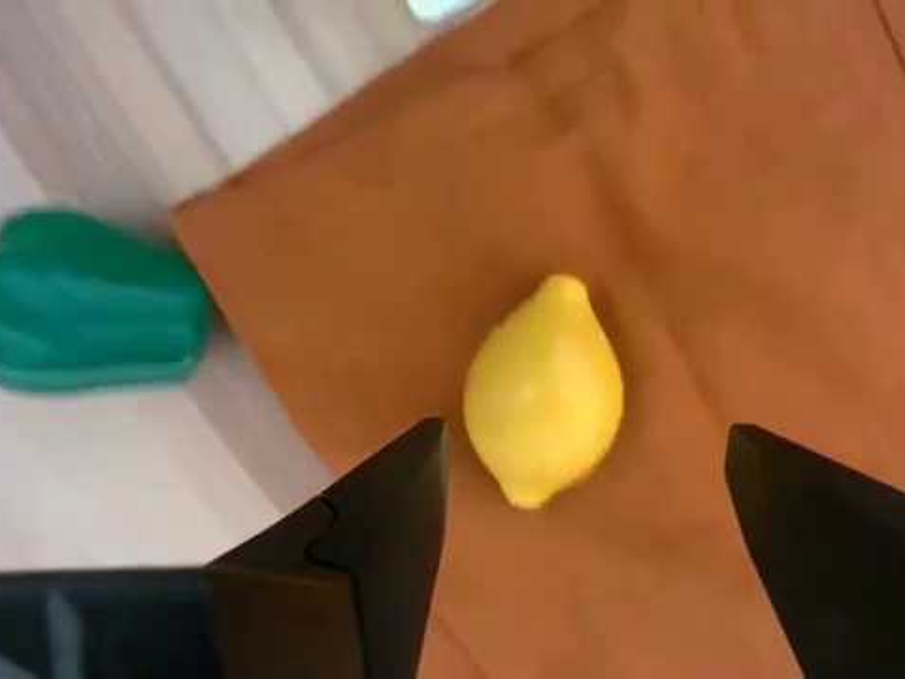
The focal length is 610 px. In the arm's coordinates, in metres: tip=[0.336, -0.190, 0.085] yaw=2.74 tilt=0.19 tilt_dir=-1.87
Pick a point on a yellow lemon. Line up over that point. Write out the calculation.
Yellow lemon: pixel (543, 415)
Spot straight below the gripper: (569, 381)
Gap right in the picture ≈ -0.006 m
Gap up in the picture ≈ -0.009 m
Picture right, in the arm's axes = (cos(yaw), sin(yaw)) = (cos(2.74), sin(2.74)) = (-0.920, 0.391)
Picture up, in the arm's axes = (-sin(yaw), cos(yaw)) = (-0.391, -0.920)
Move = gap right · picture right + gap up · picture up = -0.006 · (-0.920, 0.391) + (-0.009) · (-0.391, -0.920) = (0.009, 0.006) m
New position = tip + move = (0.336, -0.190) + (0.009, 0.006) = (0.345, -0.184) m
Distance to move = √(0.009² + 0.006²) = 0.011 m
Lined up already (within 0.02 m)? 0.011 < 0.02, so yes
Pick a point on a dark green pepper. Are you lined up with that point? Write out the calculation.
Dark green pepper: pixel (87, 325)
Spot straight below the gripper: (569, 381)
Gap right in the picture ≈ -0.122 m
Gap up in the picture ≈ 0.014 m
Picture right, in the arm's axes = (cos(yaw), sin(yaw)) = (cos(2.74), sin(2.74)) = (-0.920, 0.391)
Picture up, in the arm's axes = (-sin(yaw), cos(yaw)) = (-0.391, -0.920)
Move = gap right · picture right + gap up · picture up = -0.122 · (-0.920, 0.391) + 0.014 · (-0.391, -0.920) = (0.107, -0.061) m
New position = tip + move = (0.336, -0.190) + (0.107, -0.061) = (0.443, -0.251) m
Distance to move = √(0.107² + (-0.061)²) = 0.123 m
Lined up (within 0.02 m)? 0.123 ≥ 0.02, so no
